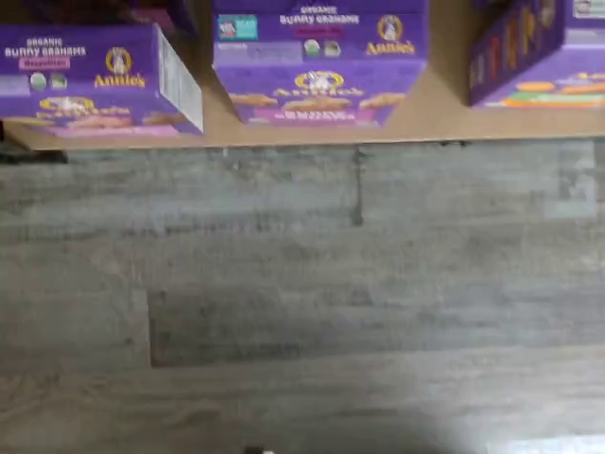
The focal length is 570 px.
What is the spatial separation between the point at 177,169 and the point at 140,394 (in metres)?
0.251

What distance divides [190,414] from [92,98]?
37.9 cm

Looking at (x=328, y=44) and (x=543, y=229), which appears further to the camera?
(x=543, y=229)

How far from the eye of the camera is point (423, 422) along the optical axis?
0.633 m

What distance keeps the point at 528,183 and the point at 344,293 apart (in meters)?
0.240

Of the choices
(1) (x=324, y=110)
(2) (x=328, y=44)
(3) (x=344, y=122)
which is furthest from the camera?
(3) (x=344, y=122)

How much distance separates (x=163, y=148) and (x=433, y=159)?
301 millimetres

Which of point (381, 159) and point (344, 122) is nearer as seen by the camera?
point (344, 122)

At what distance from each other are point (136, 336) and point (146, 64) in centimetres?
35.6

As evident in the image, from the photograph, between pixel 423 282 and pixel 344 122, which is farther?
pixel 423 282

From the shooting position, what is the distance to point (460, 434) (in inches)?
24.94

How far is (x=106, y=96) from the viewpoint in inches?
14.80

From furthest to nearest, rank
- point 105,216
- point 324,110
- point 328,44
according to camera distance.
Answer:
point 105,216 → point 324,110 → point 328,44

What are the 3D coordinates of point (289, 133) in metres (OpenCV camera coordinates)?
(-0.021, -0.102, 0.563)

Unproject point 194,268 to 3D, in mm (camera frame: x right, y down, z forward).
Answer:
(-129, 34, 631)

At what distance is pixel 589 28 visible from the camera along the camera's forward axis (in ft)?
1.204

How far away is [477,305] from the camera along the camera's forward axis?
636 millimetres

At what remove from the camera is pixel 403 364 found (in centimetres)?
63.3

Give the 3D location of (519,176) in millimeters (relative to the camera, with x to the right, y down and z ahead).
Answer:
(233, -68, 639)

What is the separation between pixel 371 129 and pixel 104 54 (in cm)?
27.8

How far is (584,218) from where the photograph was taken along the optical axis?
64.1 centimetres

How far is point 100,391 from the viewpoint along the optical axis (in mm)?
629

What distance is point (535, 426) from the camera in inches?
25.03
